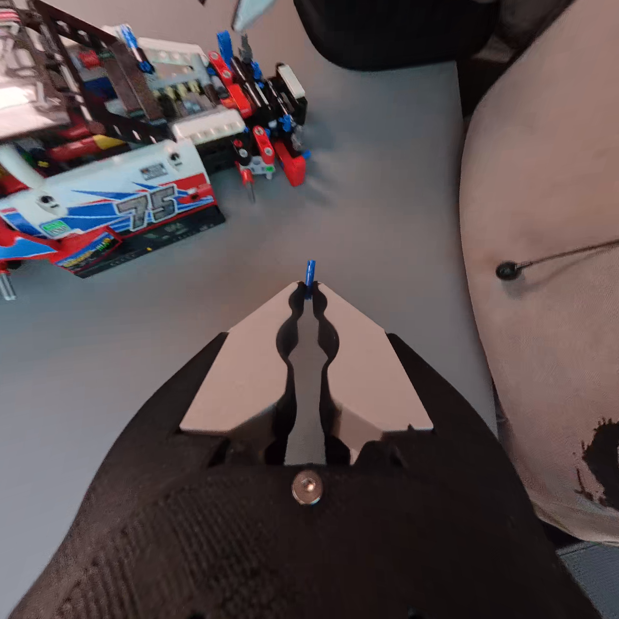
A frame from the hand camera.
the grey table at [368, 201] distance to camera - 20.5 cm.
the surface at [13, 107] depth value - 10.7 cm.
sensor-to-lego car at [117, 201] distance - 14.0 cm.
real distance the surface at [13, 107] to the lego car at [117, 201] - 4.5 cm.
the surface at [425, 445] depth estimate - 6.1 cm.
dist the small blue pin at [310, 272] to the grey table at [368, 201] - 9.4 cm.
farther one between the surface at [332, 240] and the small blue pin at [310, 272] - The surface at [332, 240].
